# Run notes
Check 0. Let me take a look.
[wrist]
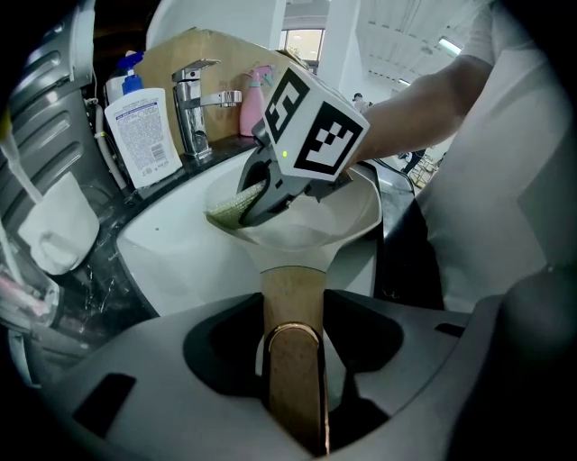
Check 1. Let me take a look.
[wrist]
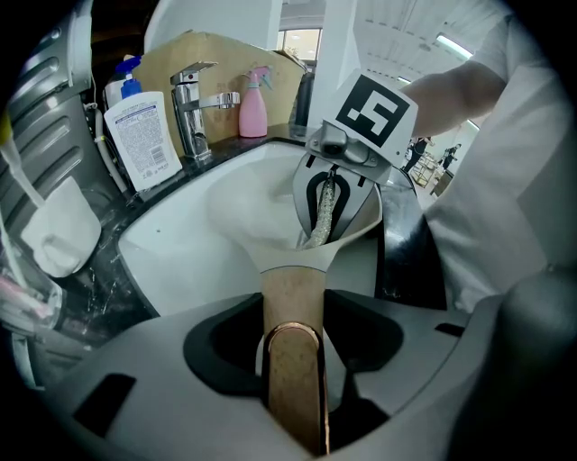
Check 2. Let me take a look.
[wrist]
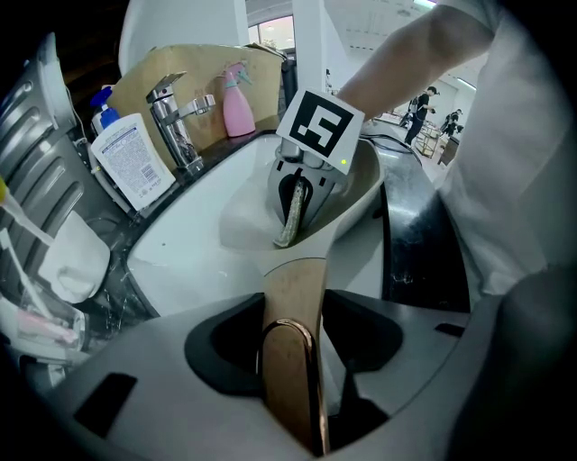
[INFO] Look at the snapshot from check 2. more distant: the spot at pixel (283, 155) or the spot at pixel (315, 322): the spot at pixel (283, 155)
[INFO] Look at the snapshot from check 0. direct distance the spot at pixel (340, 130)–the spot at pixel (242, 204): 6 inches
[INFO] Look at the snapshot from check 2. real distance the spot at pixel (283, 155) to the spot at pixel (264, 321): 6 inches
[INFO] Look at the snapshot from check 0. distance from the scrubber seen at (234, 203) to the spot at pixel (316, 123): 5 inches
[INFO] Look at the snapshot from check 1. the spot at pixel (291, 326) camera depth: 3 inches
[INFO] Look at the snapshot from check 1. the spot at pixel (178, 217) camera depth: 8 inches
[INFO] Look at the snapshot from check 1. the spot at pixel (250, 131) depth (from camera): 13 inches
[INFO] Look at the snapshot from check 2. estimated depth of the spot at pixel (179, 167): 9 inches
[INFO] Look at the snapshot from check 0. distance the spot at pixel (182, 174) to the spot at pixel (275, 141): 7 inches
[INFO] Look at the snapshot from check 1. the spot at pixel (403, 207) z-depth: 7 inches
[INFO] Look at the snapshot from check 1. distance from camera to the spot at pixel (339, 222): 7 inches
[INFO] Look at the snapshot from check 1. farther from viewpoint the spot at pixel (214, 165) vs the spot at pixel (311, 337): the spot at pixel (214, 165)
